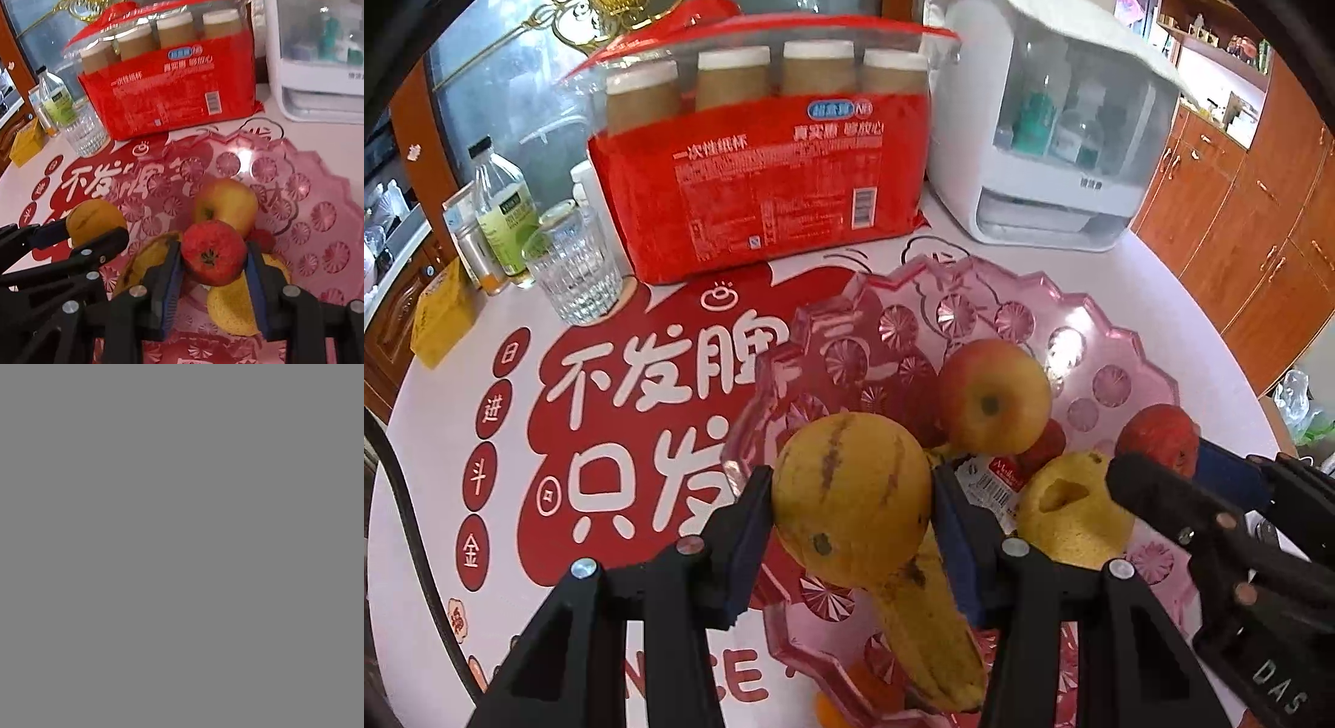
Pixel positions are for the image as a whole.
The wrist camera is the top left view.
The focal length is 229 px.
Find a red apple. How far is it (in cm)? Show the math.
Position in the image: (215, 252)
Endpoints: (206, 221), (222, 286)
Size in the image = √((222 - 206)² + (286 - 221)²) = 67 px
True size ≈ 3.4 cm
Depth = focal length × true size / size in the image = 229 × 3.4 / 67 = 11.6 cm
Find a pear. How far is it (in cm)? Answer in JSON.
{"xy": [235, 308], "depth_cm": 14.8}
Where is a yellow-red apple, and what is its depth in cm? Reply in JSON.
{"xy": [228, 204], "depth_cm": 20.1}
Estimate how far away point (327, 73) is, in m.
0.260
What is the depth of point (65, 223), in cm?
15.0
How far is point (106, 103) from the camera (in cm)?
33.8
